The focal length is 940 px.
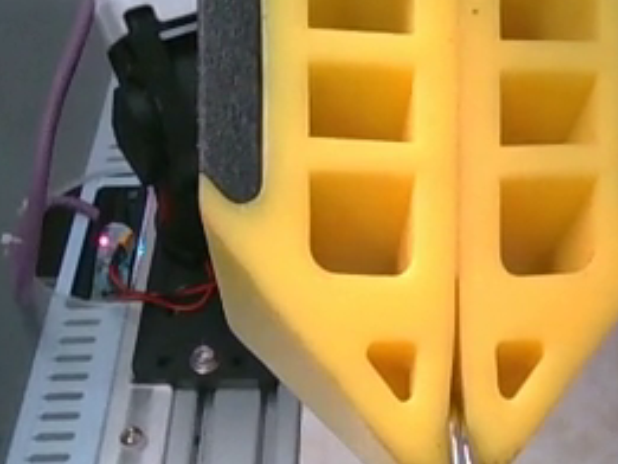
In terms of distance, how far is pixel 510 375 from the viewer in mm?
93

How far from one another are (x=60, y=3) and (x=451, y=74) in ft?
2.077

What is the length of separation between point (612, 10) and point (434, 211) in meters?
0.028

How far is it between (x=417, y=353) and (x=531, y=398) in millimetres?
12

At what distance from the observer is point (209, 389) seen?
46.2cm

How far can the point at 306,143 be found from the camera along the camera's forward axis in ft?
0.302

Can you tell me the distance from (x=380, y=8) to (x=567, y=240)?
3.2cm

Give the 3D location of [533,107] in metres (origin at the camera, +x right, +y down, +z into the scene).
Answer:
(0.024, -0.013, 0.097)

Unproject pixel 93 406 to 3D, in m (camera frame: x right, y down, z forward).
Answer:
(-0.099, 0.082, 0.459)

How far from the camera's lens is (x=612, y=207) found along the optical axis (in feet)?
0.301

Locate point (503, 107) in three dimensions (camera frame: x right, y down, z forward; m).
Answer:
(0.020, -0.013, 0.096)

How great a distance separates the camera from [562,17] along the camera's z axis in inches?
3.88

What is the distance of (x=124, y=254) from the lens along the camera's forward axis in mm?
516

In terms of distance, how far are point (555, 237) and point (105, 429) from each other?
0.380 m

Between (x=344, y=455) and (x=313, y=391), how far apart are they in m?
0.341

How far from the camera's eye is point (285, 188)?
92mm

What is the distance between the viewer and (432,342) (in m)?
0.091

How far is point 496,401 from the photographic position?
0.090m
